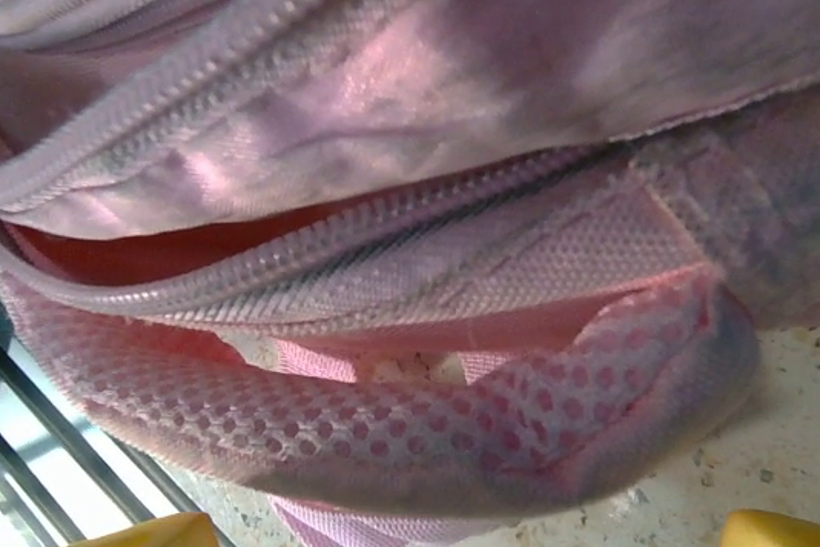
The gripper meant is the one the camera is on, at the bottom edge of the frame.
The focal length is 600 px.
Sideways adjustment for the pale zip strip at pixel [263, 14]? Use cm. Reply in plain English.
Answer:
Measured left/right from the fingertips, the pale zip strip at pixel [263, 14] sits 1.7 centimetres left.
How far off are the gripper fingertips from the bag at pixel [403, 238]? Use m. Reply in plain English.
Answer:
From the end effector fingertips to the bag at pixel [403, 238] it is 0.054 metres.
